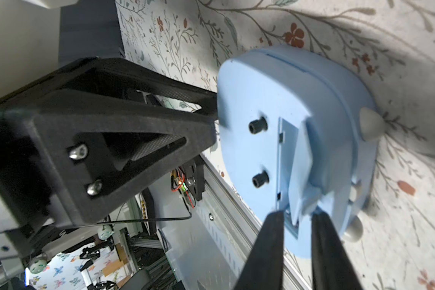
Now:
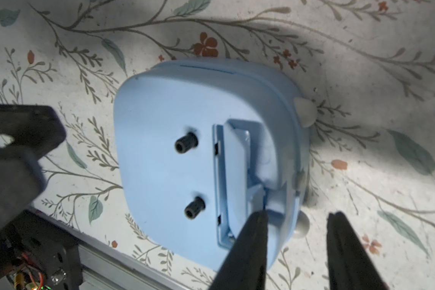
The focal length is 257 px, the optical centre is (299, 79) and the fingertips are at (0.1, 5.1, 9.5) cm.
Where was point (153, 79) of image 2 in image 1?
[240, 65]
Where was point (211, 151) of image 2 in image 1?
[277, 138]
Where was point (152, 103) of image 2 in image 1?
[238, 84]
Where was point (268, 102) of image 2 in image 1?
[329, 109]
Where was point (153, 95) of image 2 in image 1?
[238, 78]
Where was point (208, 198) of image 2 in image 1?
[271, 175]
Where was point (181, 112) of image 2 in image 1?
[256, 98]
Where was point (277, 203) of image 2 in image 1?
[325, 203]
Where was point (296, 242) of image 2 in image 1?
[352, 241]
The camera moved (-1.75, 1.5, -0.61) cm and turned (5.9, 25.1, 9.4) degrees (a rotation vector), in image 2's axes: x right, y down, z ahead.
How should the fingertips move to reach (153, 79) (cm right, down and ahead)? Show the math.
Match in image 1: (240, 65)
Lens distortion: small
With the camera's turn undone = (240, 65) rotated by (-5.9, -25.1, -9.4) degrees = (99, 115)
Disparity in x = 99 - 153 = -54 px
Pixels from centre = 99 - 299 = -200 px
Depth = (focal length × move right - pixels from centre × move ahead) / disparity = (257 × (-1.75) - (-200) × (-0.61)) / (-54) = (-449.75 - 122) / (-54) = -571.75 / (-54) = 10.6 cm
Right of the camera = (x - centre x) × depth / focal length = (153 - 299) × 10.6 / 257 = -6.0 cm
Down from the camera = (y - centre y) × depth / focal length = (79 - 79) × 10.6 / 257 = 0.0 cm
From the fingertips = (right, down, depth) - fingertips = (-6.0, 0.0, 10.6) - (0.1, 5.1, 9.5) = (-6.1, -5.1, 1.1) cm
Is that point where the fingertips would close? no
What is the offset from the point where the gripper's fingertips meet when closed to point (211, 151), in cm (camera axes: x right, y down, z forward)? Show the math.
Match in image 1: (277, 138)
Lens distortion: small
With the camera's turn undone = (277, 138) rotated by (-5.9, -25.1, -9.4) degrees = (163, 191)
Disparity in x = 163 - 211 = -48 px
Pixels from centre = 163 - 299 = -136 px
Depth = (focal length × move right - pixels from centre × move ahead) / disparity = (257 × (-1.75) - (-136) × (-0.61)) / (-48) = (-449.75 - 82.96) / (-48) = -532.71 / (-48) = 11.1 cm
Right of the camera ≈ -3.8 cm
Down from the camera ≈ 2.9 cm
From the fingertips = (right, down, depth) - fingertips = (-3.8, 2.9, 11.1) - (0.1, 5.1, 9.5) = (-3.9, -2.2, 1.6) cm
Is that point where the fingertips would close? no
